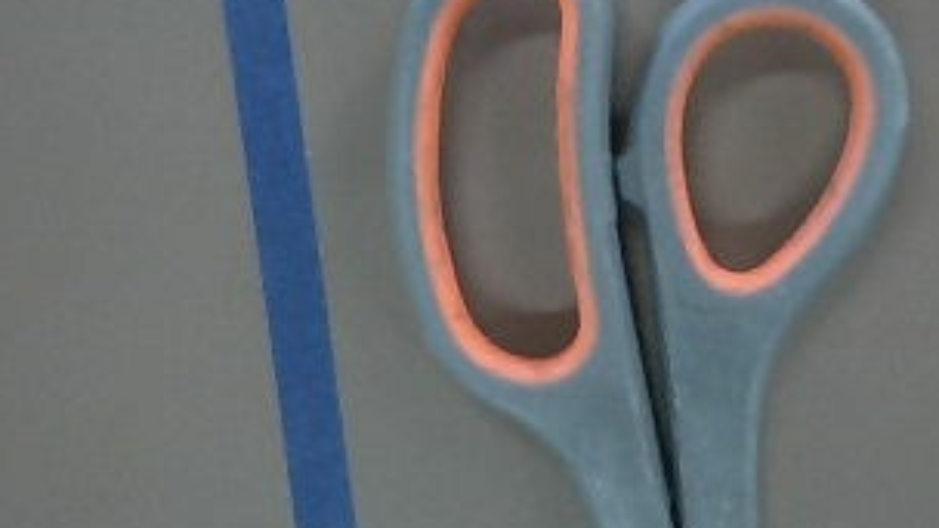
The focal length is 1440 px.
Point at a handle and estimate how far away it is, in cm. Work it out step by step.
Location: (582, 393)
Opposite edges: (409, 278), (618, 254)
Span in pixels = √((618 − 409)² + (278 − 254)²) = 210 px
Real span ≈ 3.3 cm
Distance = focal length × real span / span in pixels = 1440 × 3.3 / 210 = 22.6 cm
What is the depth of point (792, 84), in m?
0.221
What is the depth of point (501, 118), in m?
0.226
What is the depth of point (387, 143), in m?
0.228
